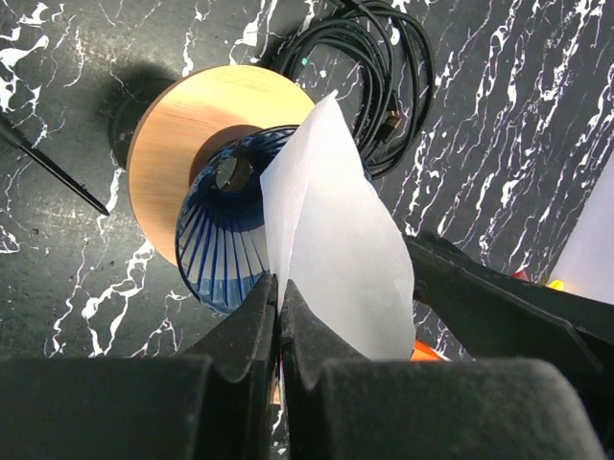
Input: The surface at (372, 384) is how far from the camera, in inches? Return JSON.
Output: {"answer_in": 1.3}
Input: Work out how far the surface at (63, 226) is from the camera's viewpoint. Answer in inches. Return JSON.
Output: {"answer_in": 12.5}
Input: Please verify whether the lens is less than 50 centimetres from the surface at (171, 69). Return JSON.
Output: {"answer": true}
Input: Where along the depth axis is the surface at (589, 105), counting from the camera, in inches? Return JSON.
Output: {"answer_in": 25.6}
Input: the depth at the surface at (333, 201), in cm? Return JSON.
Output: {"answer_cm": 14.7}
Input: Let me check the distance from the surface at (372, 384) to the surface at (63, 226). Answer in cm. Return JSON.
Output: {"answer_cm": 34.8}
